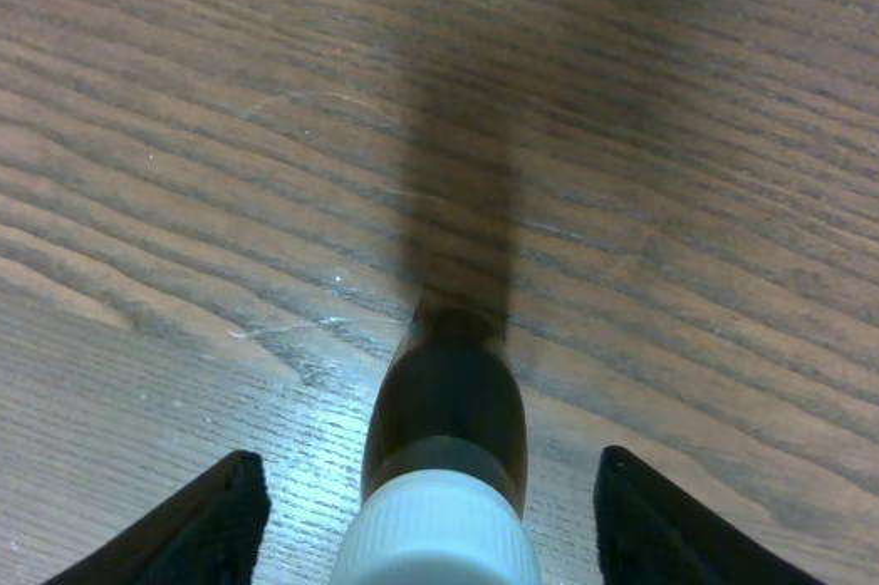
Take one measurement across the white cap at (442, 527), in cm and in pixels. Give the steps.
True size ≈ 2.4 cm
Edges: (349, 527), (522, 527)
Size in the image = 522 - 349 = 173 px
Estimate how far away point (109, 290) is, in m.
0.182
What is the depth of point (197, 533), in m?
0.069
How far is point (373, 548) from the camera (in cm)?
6.9
